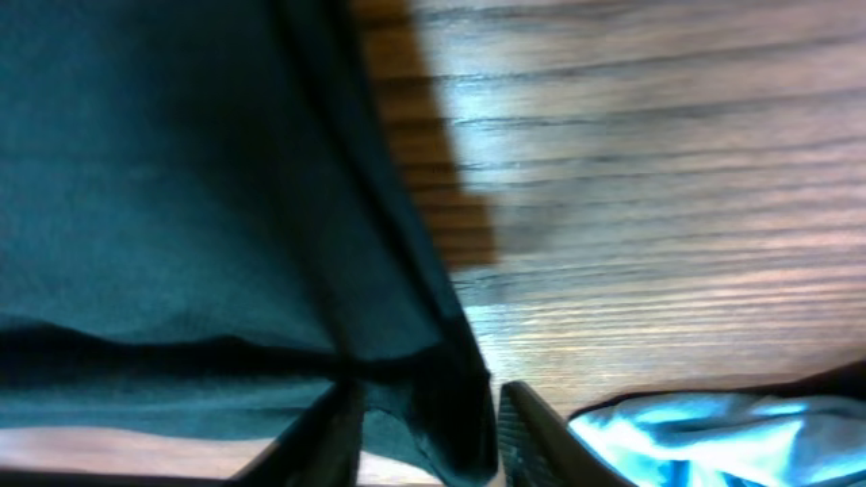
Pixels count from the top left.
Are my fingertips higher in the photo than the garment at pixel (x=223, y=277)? No.
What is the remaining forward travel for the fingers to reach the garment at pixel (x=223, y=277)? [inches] 0.4 inches along the approach axis.
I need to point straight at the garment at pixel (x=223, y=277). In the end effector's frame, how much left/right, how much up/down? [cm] The gripper should go 4.4 centimetres to the left and 2.5 centimetres up.
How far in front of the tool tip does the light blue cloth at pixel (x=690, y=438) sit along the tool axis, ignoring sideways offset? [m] Looks like 0.035 metres.
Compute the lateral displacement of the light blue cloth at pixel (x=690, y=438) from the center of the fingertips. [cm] Something like 8.8 centimetres to the right.
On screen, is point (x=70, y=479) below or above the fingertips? Point (x=70, y=479) appears below the fingertips in the image.
